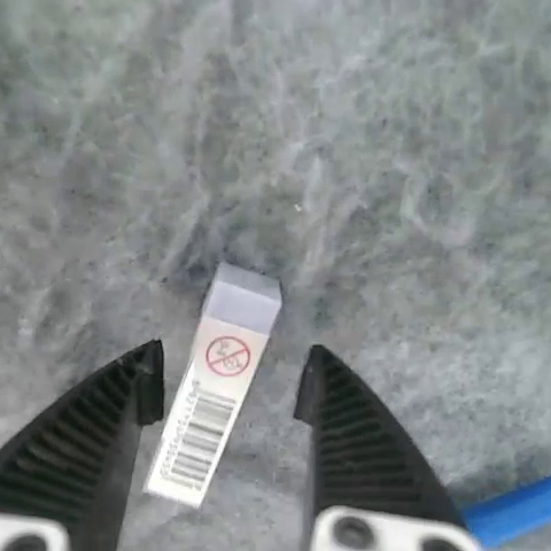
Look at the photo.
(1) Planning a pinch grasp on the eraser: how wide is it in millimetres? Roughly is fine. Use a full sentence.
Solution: Side to side, the width of the eraser is about 15 mm.
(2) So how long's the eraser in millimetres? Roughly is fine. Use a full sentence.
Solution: In real life, the eraser is about 62 mm long.
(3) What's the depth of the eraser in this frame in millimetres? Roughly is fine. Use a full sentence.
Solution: The camera's distance to the eraser comes out to 125 mm.
